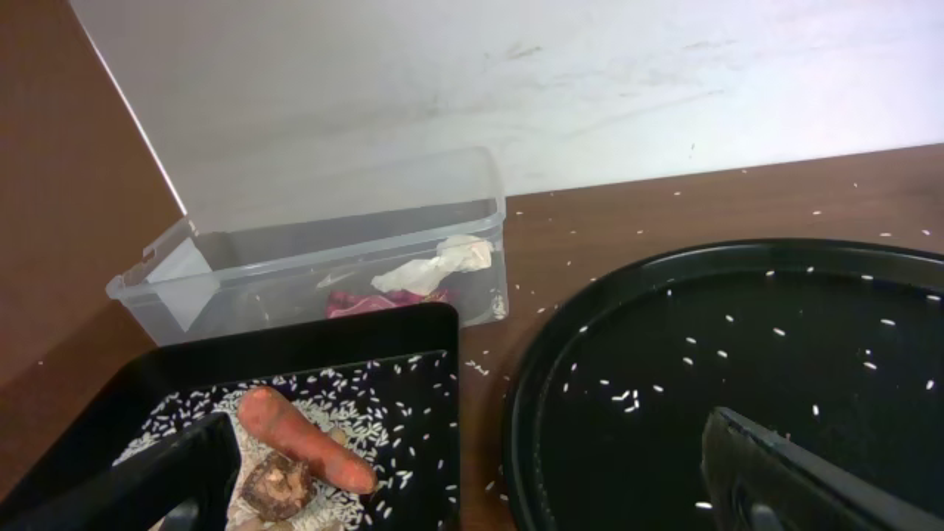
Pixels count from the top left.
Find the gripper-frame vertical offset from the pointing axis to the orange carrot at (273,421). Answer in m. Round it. 0.15 m down
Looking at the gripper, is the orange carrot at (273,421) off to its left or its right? Left
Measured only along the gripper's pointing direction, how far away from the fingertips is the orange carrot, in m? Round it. 0.16 m
